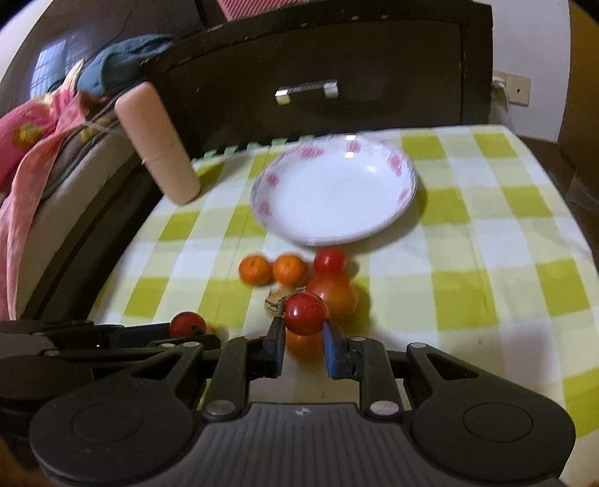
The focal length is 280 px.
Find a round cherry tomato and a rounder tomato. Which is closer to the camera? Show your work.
Round cherry tomato: pixel (306, 313), depth ≈ 13.5 cm
Rounder tomato: pixel (336, 290), depth ≈ 20.4 cm
Comparison: 13.5 < 20.4
Closer: round cherry tomato
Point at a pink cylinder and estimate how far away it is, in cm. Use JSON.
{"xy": [140, 110], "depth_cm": 25.9}
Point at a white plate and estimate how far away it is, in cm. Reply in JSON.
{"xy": [331, 190], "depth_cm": 31.6}
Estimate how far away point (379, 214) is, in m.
0.272
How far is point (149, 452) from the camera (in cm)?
3.8
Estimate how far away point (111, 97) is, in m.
0.338
